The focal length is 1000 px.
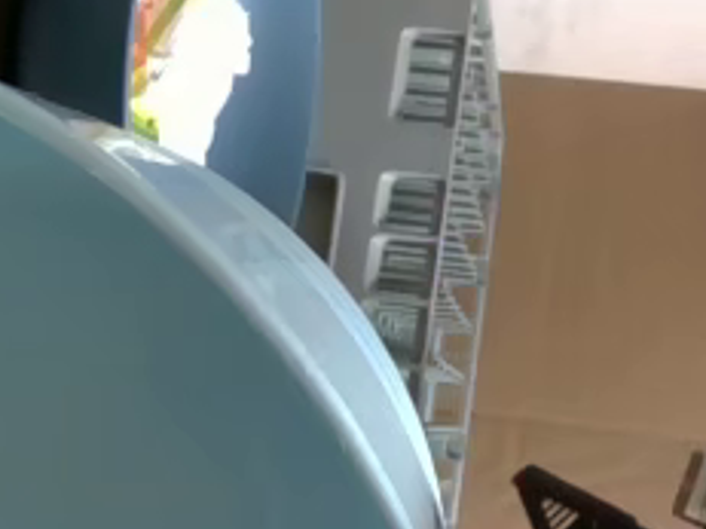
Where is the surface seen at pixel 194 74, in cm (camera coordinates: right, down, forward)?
(-5.6, -6.8, 35.9)

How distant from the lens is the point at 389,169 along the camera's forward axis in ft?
2.024

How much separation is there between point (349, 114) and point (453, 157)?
0.071 m

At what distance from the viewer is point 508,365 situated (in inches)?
44.51

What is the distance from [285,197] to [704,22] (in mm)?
736

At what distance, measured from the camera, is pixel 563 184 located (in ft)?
3.776

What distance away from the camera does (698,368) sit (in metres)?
1.092

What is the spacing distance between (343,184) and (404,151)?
4.3 cm

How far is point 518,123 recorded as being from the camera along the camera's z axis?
117.0 cm

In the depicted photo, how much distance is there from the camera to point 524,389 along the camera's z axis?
1.123 m

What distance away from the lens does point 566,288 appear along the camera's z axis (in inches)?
44.55

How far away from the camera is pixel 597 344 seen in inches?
43.96

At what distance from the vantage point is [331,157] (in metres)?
0.623

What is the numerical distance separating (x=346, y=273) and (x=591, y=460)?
596 millimetres

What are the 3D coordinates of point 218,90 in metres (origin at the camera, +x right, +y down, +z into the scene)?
(-0.050, -0.067, 0.384)

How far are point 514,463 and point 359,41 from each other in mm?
624

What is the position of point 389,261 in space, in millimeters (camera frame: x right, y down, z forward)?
(24, -2, 609)
